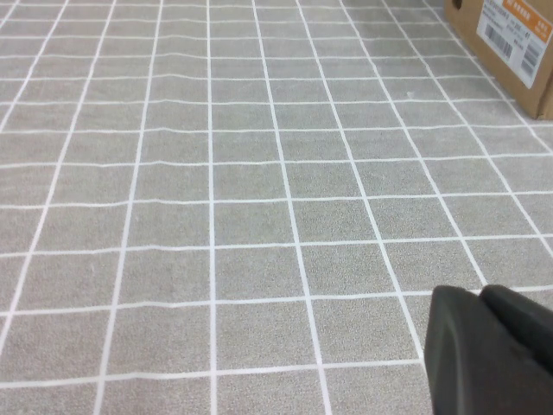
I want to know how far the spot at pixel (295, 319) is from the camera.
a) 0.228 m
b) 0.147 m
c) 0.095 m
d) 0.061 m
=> a) 0.228 m
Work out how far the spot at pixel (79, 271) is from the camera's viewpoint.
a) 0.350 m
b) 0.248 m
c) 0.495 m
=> b) 0.248 m
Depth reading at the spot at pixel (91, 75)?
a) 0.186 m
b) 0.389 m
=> b) 0.389 m
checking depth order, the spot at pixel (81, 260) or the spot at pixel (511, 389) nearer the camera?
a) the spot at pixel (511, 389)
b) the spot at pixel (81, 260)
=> a) the spot at pixel (511, 389)
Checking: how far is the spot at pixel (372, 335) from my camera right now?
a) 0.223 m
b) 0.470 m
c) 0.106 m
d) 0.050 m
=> a) 0.223 m
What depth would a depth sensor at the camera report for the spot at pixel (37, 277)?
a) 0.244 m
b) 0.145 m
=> a) 0.244 m
